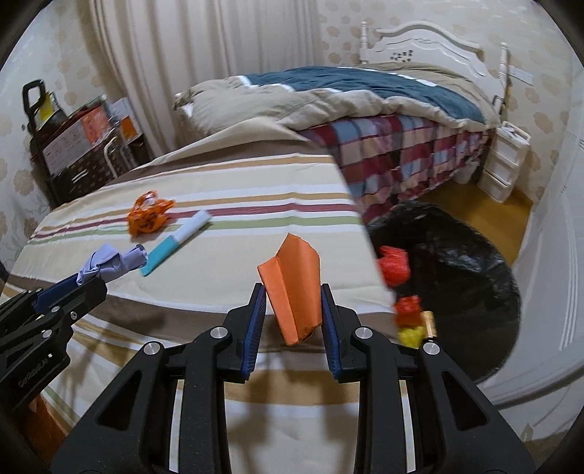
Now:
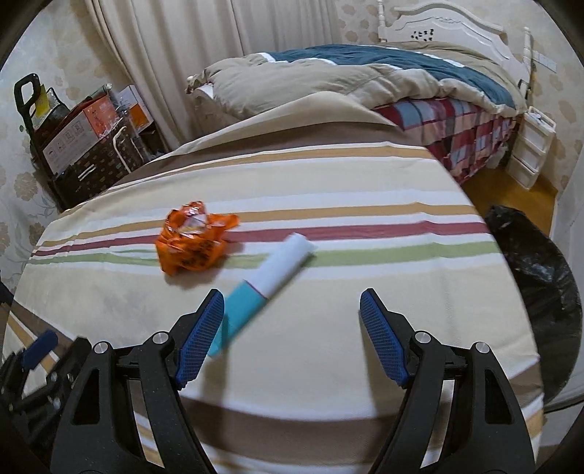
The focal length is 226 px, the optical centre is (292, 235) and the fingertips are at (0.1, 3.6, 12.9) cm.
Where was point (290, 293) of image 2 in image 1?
[192, 243]
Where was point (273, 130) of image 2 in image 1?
[218, 148]
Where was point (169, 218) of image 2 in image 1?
[136, 201]
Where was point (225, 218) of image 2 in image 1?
[167, 201]
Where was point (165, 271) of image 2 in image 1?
[131, 234]
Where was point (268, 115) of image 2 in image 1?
[214, 136]
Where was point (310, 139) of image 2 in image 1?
[244, 153]
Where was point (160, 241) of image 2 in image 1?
[130, 215]
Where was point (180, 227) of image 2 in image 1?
[141, 205]
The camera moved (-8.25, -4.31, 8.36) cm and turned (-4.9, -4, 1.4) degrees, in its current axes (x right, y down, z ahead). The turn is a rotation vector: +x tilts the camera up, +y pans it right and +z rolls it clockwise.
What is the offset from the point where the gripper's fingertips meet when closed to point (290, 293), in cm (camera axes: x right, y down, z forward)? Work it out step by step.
In image 1: (192, 243)
Lens distortion: too large to triangulate
Depth by eye ≈ 13.2 cm
Right of the camera = (x - centre x) · depth / focal length = (290 - 292) · 13.2 / 226 = -0.1 cm
Down from the camera = (y - centre y) · depth / focal length = (293 - 235) · 13.2 / 226 = 3.4 cm
Offset = (right, down, depth) - fingertips = (-0.1, 3.4, 13.2) - (0.1, 3.6, 12.9) = (-0.2, -0.2, 0.3) cm
Between the fingers? yes
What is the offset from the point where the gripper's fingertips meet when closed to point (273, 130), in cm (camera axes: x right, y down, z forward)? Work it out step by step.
In image 1: (218, 148)
Lens distortion: too large to triangulate
Depth by eye ≈ 24.6 cm
Right of the camera ≈ -2.2 cm
Down from the camera ≈ -12.4 cm
Offset = (right, down, depth) - fingertips = (-2.2, -12.4, 24.6) - (0.1, 3.6, 12.9) = (-2.3, -16.0, 11.7) cm
Between the fingers? no
